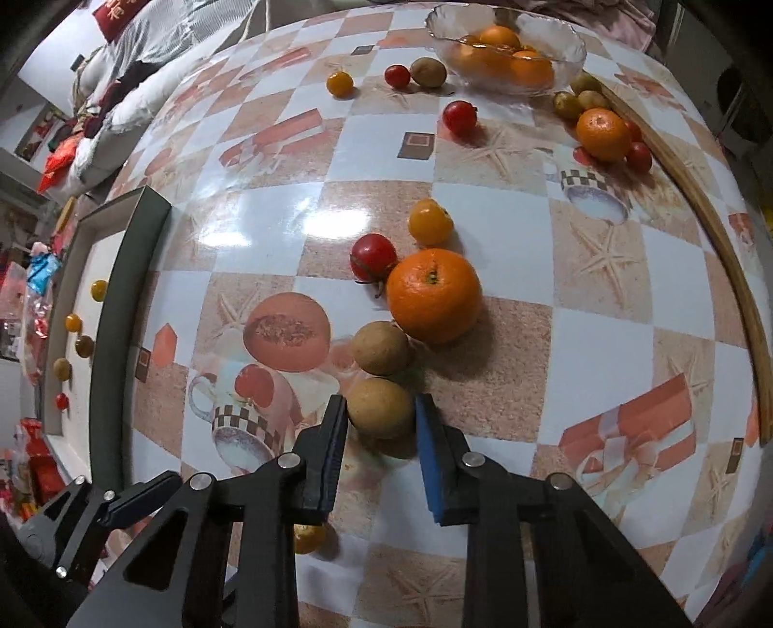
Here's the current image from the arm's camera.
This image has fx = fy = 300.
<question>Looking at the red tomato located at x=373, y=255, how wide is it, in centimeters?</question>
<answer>Approx. 2 cm.</answer>
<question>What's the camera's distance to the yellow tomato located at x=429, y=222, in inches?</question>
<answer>Approx. 5 in.</answer>
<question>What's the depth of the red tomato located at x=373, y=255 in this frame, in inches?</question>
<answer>Approx. 5 in.</answer>
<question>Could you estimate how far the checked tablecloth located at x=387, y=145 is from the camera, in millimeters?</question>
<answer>Approx. 160 mm.</answer>
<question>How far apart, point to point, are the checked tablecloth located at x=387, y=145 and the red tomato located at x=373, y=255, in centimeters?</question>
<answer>Approx. 9 cm.</answer>
